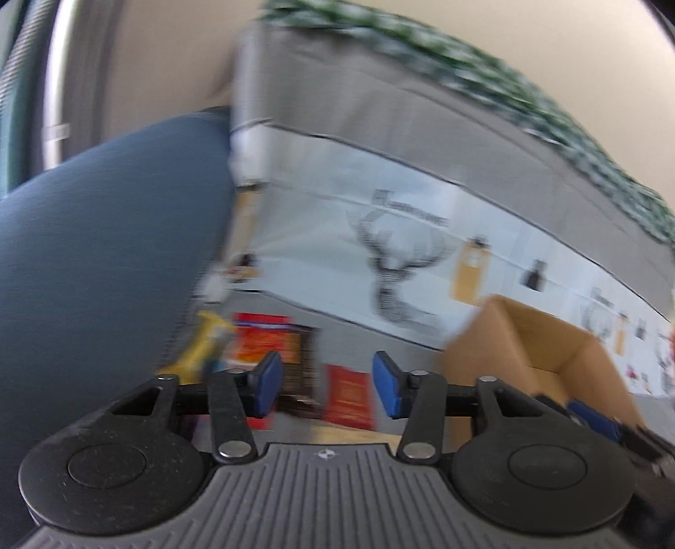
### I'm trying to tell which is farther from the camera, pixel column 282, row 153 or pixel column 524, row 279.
pixel column 524, row 279

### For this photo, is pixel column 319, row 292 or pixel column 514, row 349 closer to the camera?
pixel column 514, row 349

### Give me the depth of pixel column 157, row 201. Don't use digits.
twenty-three centimetres

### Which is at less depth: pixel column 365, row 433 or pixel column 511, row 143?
pixel column 365, row 433

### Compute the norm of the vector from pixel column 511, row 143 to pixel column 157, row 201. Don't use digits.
fifty-eight centimetres

